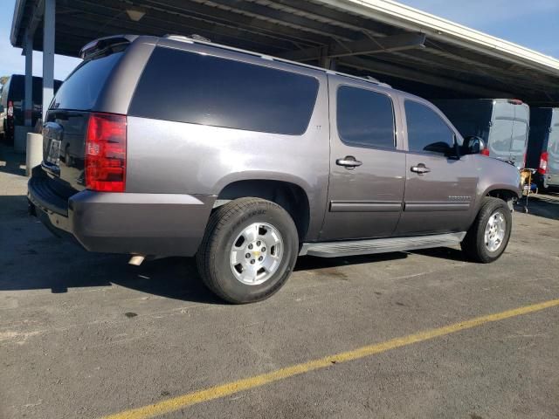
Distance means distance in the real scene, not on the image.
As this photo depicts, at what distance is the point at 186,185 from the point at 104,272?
162 cm

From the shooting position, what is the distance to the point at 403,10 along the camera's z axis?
10.7m

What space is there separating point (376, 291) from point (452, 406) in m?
1.91

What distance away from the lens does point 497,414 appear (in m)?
2.68

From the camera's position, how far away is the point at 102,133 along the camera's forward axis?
325 centimetres

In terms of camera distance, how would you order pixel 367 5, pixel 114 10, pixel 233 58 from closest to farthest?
pixel 233 58 → pixel 367 5 → pixel 114 10

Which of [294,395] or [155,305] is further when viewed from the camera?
[155,305]

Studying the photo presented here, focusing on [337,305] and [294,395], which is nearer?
[294,395]

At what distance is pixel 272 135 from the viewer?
3.93 m

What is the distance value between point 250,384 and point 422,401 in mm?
964

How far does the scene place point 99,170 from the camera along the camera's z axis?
326cm

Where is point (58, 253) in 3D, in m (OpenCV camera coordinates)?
(-2.28, 0.46, 5.11)

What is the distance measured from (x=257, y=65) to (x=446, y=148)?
8.11ft

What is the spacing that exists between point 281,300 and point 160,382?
1.59 metres

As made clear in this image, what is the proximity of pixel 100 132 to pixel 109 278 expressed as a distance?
5.44 ft

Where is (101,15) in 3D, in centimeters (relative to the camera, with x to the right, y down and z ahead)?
(-460, -503, 1282)

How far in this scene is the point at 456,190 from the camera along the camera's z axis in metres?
5.41

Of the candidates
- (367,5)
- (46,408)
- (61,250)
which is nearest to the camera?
(46,408)

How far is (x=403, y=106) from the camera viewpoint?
5043 mm

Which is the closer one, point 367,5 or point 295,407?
point 295,407

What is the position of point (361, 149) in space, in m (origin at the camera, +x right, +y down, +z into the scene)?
(0.74, -0.55, 4.52)

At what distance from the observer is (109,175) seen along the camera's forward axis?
327 centimetres

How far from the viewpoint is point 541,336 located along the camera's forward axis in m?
3.78
